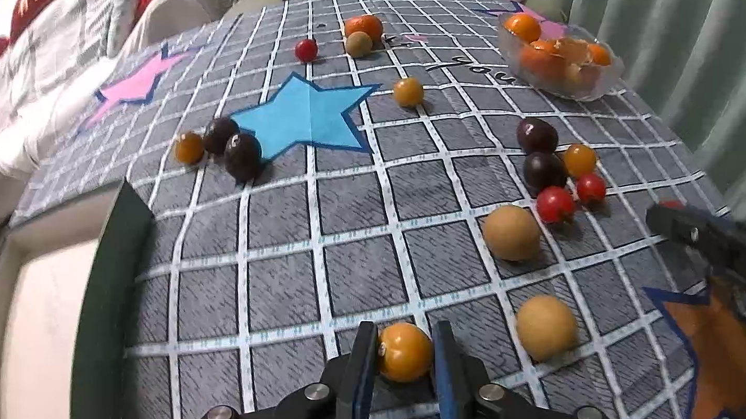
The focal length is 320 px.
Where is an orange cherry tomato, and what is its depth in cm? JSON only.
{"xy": [405, 352], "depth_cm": 10.7}
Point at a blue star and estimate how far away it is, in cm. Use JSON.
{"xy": [302, 117], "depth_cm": 20.9}
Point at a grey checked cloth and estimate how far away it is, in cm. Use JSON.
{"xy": [297, 226], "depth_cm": 15.8}
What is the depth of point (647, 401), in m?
0.112
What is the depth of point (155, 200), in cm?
16.6
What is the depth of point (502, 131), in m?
0.208
